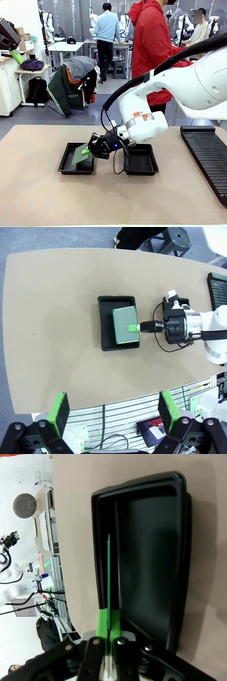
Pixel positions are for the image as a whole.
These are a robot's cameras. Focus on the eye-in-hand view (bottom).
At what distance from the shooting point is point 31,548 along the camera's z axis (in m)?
2.68

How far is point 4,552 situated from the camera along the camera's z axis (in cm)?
140.0

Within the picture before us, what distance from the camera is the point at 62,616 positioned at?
5.341 feet

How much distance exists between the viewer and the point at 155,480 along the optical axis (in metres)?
0.13

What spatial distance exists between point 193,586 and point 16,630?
3.20m

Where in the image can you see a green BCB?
(109, 574)

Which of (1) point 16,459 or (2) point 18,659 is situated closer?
(1) point 16,459

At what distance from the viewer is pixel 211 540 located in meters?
0.12

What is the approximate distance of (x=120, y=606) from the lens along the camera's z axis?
0.27 m

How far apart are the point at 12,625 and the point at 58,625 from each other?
5.155 ft

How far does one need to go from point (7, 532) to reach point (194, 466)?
297.1cm

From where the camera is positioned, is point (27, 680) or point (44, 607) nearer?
point (27, 680)

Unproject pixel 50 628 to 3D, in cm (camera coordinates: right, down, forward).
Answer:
(-60.9, 58.7, 160.0)

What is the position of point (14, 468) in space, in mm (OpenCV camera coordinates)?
(-1616, -1655, 2380)

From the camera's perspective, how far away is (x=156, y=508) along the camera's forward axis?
0.17 meters

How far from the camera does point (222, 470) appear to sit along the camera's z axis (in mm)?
100

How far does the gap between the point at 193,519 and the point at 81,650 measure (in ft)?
0.42

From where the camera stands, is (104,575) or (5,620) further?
(5,620)
